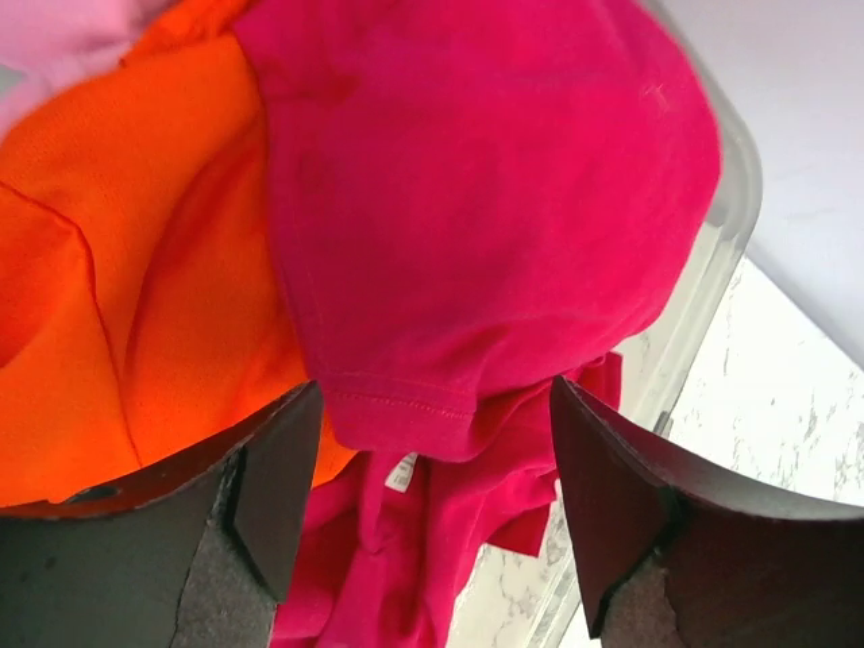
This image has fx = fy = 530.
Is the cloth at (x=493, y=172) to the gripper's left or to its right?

right

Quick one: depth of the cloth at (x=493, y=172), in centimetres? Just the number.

17.2

